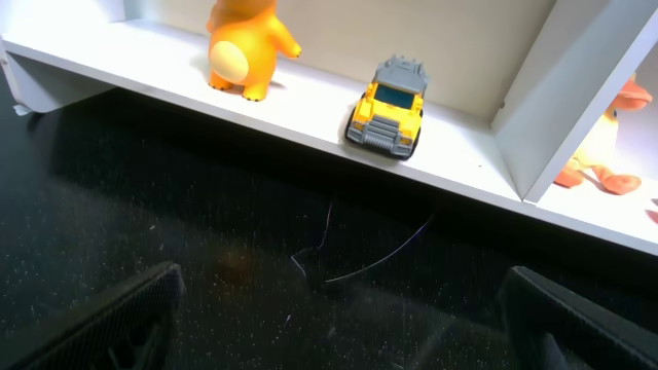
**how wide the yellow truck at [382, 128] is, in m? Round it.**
0.05 m

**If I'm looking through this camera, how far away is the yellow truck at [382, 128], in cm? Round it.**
27 cm

